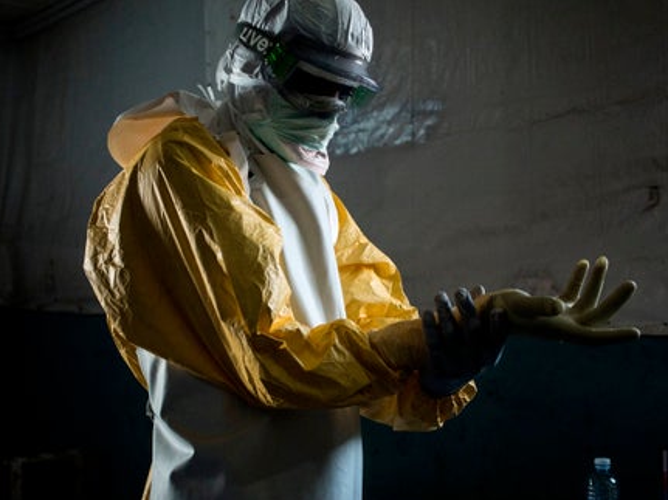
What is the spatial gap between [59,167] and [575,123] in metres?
2.65

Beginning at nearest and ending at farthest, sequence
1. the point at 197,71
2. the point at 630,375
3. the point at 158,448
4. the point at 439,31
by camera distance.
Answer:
the point at 158,448 → the point at 630,375 → the point at 439,31 → the point at 197,71

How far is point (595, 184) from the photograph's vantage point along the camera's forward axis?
192 cm

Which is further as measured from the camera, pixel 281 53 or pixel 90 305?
pixel 90 305

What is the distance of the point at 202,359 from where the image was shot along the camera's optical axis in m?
1.10

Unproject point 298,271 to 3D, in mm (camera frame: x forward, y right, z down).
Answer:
(1314, -59, 36)

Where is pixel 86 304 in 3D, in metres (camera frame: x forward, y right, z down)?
(3.57, -1.12, 0.24)

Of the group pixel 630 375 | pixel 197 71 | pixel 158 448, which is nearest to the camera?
pixel 158 448

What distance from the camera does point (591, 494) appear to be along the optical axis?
1739 millimetres

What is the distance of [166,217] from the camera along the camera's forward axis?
1.09 m

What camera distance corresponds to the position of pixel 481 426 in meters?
2.09

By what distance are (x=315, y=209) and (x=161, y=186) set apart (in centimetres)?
34

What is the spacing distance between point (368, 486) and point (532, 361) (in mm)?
678

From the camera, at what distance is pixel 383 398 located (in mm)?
1269

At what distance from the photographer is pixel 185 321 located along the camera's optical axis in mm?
1108

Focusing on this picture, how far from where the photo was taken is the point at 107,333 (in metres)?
3.39

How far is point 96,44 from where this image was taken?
144 inches

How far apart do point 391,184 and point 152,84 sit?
1.42 m

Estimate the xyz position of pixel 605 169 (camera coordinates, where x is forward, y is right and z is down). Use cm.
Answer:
(190, 64, -19)

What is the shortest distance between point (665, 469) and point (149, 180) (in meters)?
1.24

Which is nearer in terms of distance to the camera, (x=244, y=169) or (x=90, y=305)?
(x=244, y=169)

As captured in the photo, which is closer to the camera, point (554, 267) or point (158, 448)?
point (158, 448)

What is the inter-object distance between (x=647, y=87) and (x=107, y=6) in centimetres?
259
